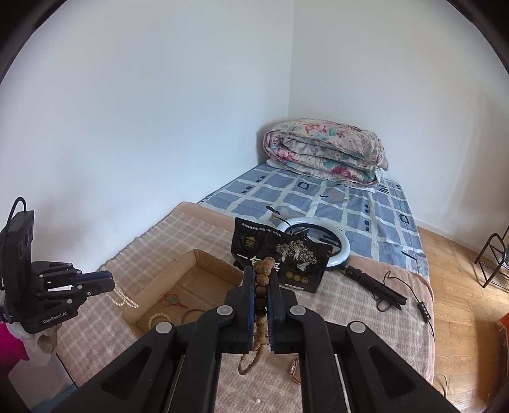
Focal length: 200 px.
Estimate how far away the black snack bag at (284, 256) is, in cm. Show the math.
Actual size ≈ 23.5 cm
Endpoints: (231, 242), (325, 268)
Size in pixels = √((325 - 231)² + (268 - 242)²) = 98 px
Depth = focal length × actual size / size in pixels = 200 × 23.5 / 98 = 48.0 cm
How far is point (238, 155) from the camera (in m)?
1.02
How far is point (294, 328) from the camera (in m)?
0.07
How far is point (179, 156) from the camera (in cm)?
66.1
